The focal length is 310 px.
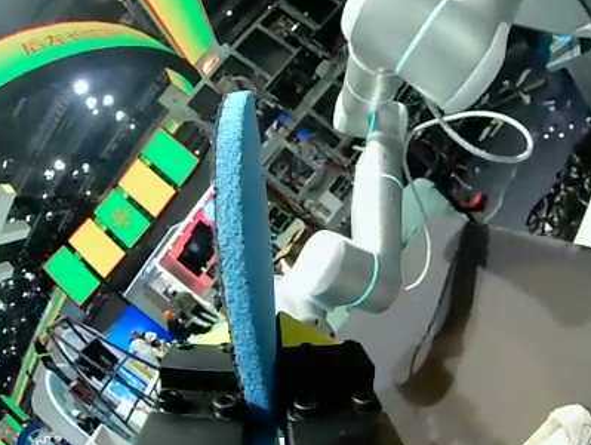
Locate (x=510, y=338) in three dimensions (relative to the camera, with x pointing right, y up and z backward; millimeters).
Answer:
(381, -213, -434)

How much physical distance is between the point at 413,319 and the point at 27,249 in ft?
26.25

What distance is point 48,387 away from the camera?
4234mm

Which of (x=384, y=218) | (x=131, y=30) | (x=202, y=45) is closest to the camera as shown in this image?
(x=384, y=218)

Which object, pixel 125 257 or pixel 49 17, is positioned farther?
pixel 125 257

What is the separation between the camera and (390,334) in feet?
2.52

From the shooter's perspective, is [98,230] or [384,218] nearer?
[384,218]

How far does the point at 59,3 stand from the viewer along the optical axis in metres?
2.75

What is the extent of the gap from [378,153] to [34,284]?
8.91 meters

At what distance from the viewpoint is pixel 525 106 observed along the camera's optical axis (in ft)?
6.51

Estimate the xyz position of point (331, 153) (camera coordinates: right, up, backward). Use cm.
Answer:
(27.4, 52.5, -235.6)

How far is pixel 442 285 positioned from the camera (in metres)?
0.72

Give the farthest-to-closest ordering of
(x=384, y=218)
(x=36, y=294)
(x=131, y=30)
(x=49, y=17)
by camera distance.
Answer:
(x=36, y=294) → (x=131, y=30) → (x=49, y=17) → (x=384, y=218)

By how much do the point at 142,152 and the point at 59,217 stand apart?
264.3cm

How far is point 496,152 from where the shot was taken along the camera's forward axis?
2049 millimetres

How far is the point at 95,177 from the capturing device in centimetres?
643.9

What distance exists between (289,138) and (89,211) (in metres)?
6.77

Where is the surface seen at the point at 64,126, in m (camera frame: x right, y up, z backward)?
(-4.329, 1.718, -4.513)

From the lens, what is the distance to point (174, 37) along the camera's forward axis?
490.7cm

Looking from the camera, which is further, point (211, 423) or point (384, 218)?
point (384, 218)

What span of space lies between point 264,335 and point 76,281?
850.9 cm

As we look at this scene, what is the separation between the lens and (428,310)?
2.291 feet

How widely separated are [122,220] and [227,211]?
7.81 m
